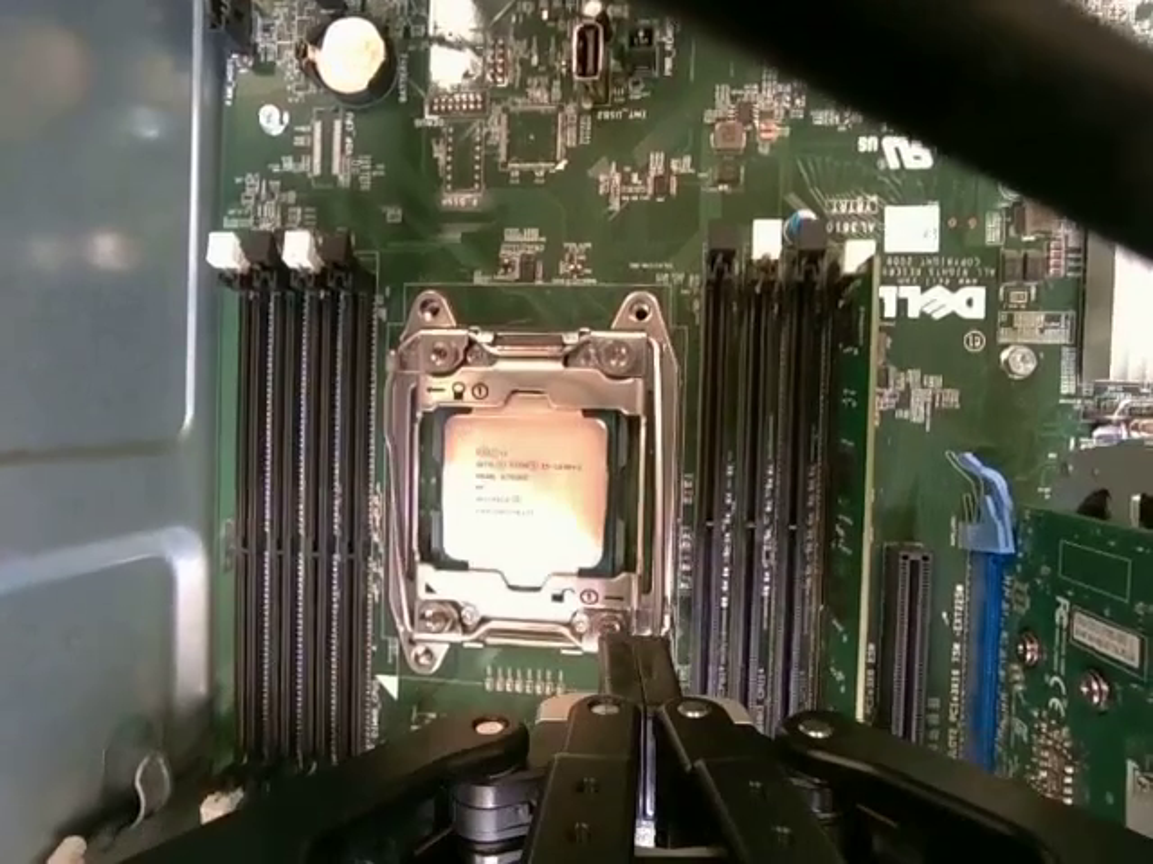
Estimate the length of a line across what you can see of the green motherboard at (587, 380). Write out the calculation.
Real span ≈ 22.1 cm
Opposite edges: (223, 380), (1080, 382)
Apparent span = sqrt((1080 - 223)^2 + (382 - 380)^2) = 857 px
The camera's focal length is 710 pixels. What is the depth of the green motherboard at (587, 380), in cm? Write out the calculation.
Depth = focal length * real span / apparent span = 710 * 22.1 / 857 = 18.3 cm
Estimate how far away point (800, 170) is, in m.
0.18
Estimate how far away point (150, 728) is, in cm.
18.5
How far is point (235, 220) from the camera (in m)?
0.20
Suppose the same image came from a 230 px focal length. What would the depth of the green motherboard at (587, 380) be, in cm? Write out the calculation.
Depth = focal length * real span / apparent span = 230 * 22.1 / 857 = 5.9 cm
